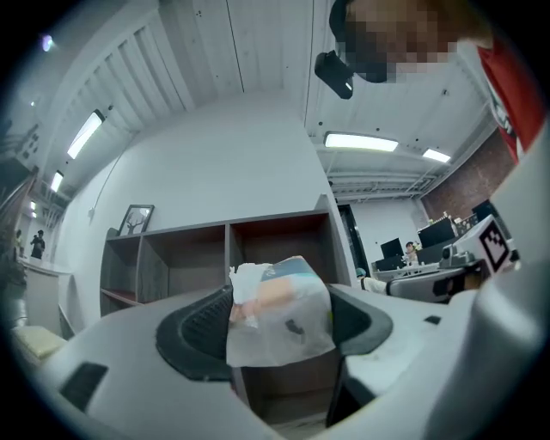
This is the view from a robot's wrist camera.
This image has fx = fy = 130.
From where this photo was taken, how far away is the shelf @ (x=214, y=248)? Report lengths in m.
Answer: 0.411 m
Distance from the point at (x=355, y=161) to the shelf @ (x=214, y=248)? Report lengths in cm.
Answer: 268.3 cm
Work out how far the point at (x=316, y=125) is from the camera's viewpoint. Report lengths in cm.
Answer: 150.6 cm
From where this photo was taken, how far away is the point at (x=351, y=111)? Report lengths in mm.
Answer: 1276 mm
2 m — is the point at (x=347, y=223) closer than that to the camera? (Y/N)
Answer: N
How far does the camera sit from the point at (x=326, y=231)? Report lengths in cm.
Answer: 32.9 cm
